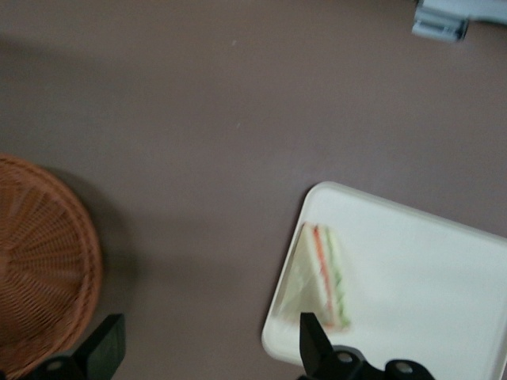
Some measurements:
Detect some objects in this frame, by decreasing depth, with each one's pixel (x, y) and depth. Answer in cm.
- white tray: [430, 290], 47.0 cm
- sandwich: [312, 281], 45.5 cm
- brown wicker basket: [51, 266], 41.0 cm

